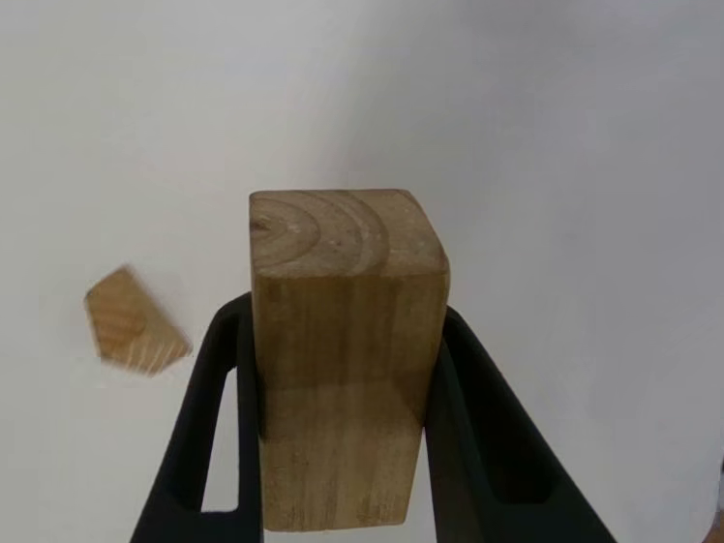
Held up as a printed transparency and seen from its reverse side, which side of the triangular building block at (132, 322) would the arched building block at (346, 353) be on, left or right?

left

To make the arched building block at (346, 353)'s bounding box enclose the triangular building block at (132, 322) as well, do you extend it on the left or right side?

left

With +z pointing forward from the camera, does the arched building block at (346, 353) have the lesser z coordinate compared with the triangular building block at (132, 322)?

yes

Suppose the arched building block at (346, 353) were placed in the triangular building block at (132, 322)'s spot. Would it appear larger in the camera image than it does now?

no

